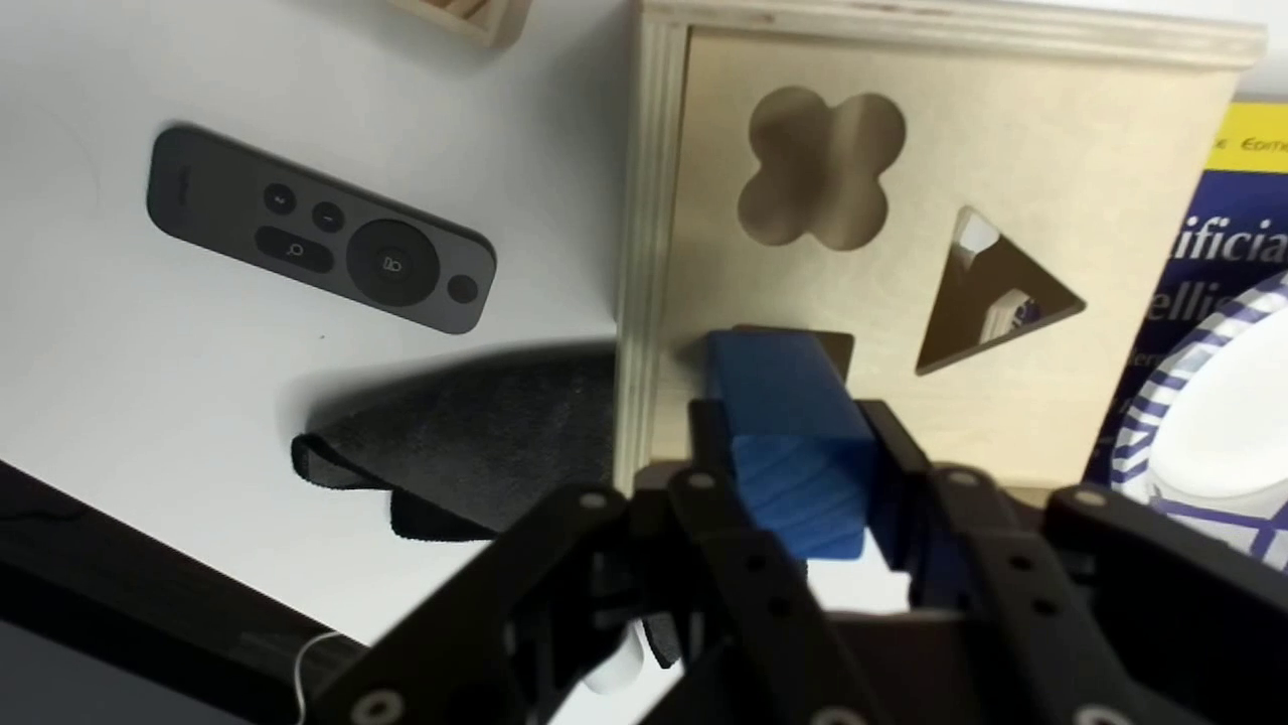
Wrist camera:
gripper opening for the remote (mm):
48
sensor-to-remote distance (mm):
302
